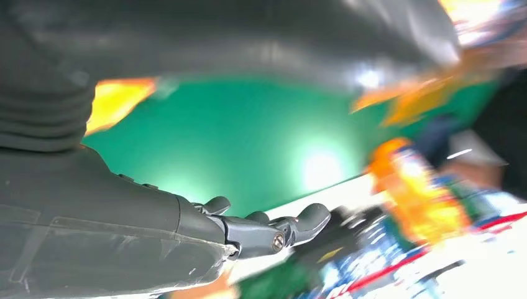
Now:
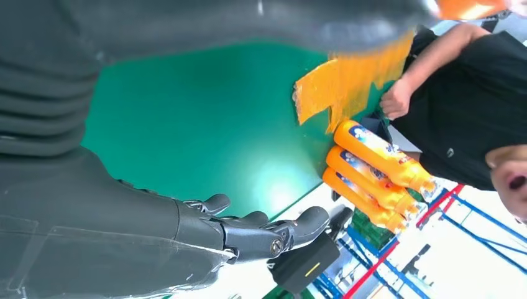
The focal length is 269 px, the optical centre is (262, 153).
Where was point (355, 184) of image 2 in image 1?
[400, 186]
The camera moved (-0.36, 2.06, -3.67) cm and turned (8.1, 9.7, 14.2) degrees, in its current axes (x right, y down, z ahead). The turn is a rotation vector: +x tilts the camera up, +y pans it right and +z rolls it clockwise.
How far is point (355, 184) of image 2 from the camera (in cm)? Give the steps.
Match in image 1: (400, 186)
Lens distortion: small
With the camera's turn undone = (400, 186) rotated by (-8.1, -9.7, -14.2) degrees = (357, 193)
Disparity in y = 193 - 184 = 9 px, too small to triangulate
Depth ≈ 75.7 cm
